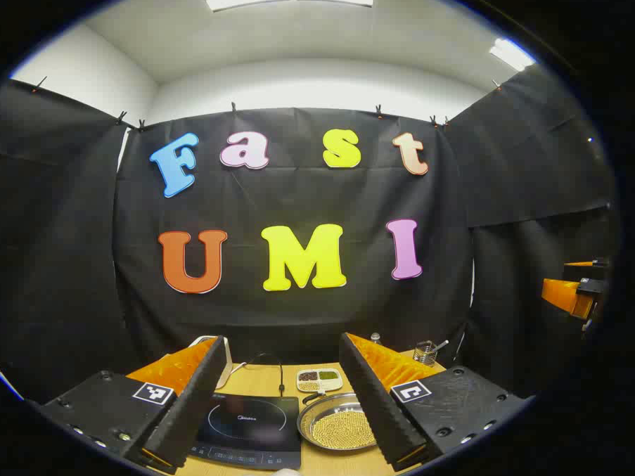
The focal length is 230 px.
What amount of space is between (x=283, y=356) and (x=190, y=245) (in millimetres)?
661

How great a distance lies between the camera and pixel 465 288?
0.87 metres

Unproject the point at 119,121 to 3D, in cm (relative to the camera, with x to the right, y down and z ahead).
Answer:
(-96.0, -69.7, 64.6)

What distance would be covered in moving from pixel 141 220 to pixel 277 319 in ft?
2.56

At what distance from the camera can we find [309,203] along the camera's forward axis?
0.91 metres

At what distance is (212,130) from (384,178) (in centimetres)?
84.3

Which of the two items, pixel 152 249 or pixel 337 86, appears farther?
pixel 337 86

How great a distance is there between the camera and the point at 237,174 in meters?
0.87

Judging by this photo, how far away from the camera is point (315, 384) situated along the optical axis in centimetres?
55.8

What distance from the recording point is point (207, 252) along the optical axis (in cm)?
82.2

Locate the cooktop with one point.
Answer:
[250, 429]

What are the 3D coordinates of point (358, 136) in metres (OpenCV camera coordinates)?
(0.213, -0.556, 0.978)

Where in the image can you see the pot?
(339, 425)

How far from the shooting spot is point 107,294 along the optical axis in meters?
0.61

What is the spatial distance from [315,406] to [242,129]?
1.23m

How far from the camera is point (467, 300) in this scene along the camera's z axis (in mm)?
859

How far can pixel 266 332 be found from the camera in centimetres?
81.7

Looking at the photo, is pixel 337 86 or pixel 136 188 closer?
pixel 136 188
